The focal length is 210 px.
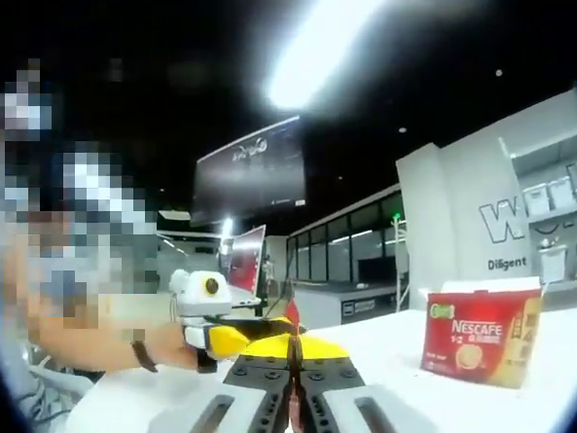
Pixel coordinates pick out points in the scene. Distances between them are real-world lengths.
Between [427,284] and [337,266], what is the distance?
2753mm

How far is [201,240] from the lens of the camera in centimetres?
455.3

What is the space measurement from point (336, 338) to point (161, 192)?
4.080 metres

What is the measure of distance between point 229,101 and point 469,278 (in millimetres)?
3249

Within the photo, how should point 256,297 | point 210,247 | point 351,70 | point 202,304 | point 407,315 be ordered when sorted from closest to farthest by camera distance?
point 202,304
point 256,297
point 407,315
point 351,70
point 210,247

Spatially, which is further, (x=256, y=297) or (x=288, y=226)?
(x=288, y=226)

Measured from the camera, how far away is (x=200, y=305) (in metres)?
0.230

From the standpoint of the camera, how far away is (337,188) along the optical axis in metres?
3.625

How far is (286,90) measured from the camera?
1.592 metres

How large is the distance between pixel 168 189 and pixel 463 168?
4682mm

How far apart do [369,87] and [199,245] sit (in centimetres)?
450.3

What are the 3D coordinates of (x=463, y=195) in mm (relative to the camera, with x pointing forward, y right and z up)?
(1781, 2071, 328)

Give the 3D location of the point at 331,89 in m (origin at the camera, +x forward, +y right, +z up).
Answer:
(1.662, 0.392, 1.233)

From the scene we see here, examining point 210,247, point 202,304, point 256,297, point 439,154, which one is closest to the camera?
point 202,304

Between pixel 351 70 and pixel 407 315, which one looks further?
pixel 351 70

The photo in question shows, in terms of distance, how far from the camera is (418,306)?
195.6cm

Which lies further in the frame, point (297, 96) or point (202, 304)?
point (297, 96)

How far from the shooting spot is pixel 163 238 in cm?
422.2

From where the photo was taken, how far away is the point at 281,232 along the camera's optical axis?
507.9cm

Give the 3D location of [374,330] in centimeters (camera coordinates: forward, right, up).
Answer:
(59.5, 30.2, -39.4)

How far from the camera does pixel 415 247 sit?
86.04 inches

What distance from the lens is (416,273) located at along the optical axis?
6.876 ft

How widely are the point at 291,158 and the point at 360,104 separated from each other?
1672mm
